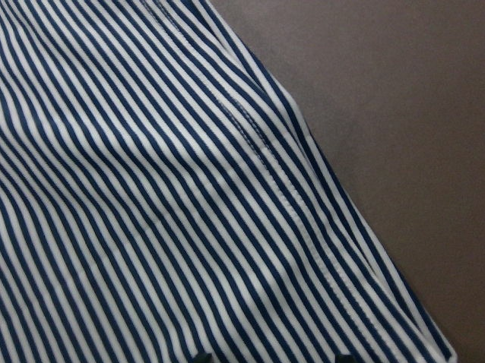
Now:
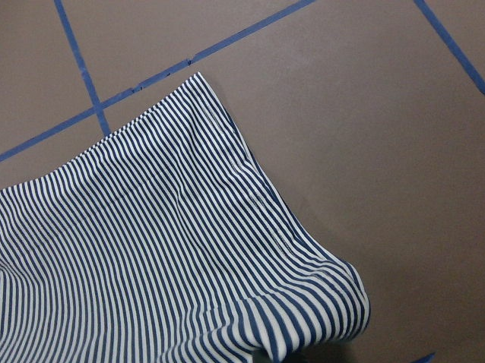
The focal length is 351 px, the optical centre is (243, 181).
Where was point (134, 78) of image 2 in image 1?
out of view
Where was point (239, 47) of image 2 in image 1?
out of view
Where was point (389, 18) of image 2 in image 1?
out of view
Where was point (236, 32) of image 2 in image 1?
out of view
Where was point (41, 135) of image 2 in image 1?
out of view
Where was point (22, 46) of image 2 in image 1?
out of view
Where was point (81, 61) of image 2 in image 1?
out of view
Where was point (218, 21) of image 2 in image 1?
out of view
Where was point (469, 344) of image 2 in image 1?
out of view
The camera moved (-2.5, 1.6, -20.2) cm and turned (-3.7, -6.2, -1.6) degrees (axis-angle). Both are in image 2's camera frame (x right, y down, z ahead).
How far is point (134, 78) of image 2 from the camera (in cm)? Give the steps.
Same point in image 1: out of view, so can't triangulate
Estimated depth ≈ 43.5 cm
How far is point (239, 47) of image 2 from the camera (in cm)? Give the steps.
Same point in image 1: out of view, so can't triangulate
Estimated depth ≈ 42.1 cm
